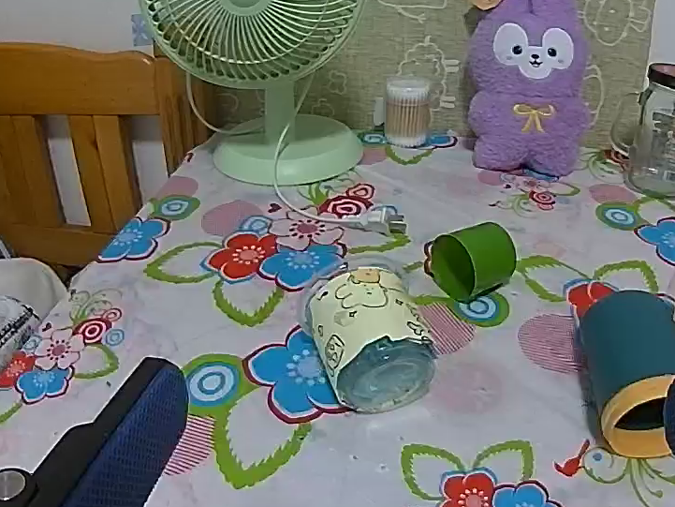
False or true: the green cup is not larger than the purple plush in real life?

True

Scanning the image column by column from right to left, which do you reach first, the jar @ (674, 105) or the purple plush?

The jar

If you removed whichever of the green cup or the jar is further right in the image, which would remain?

The green cup

Which would leave less of the scene visible when the robot holds it up to its camera, the purple plush or the green cup?

The purple plush

